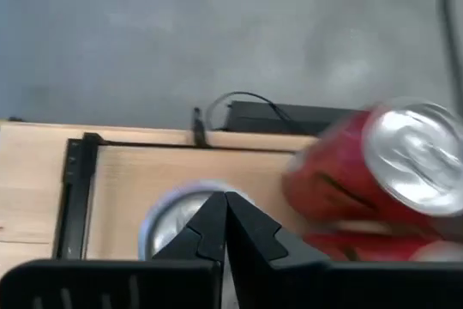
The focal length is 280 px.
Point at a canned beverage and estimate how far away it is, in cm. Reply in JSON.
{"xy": [385, 170], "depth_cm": 12.4}
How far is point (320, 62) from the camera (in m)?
1.395
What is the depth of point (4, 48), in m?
1.362
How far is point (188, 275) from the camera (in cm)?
3.5
